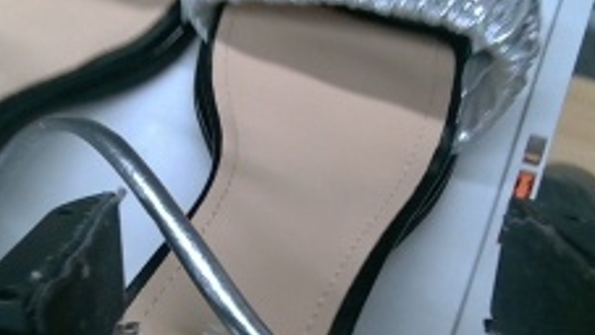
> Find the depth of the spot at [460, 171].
I'd say 0.17 metres.
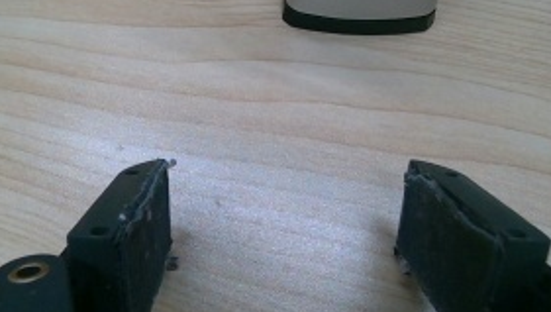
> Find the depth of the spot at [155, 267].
I'd say 0.08 metres.
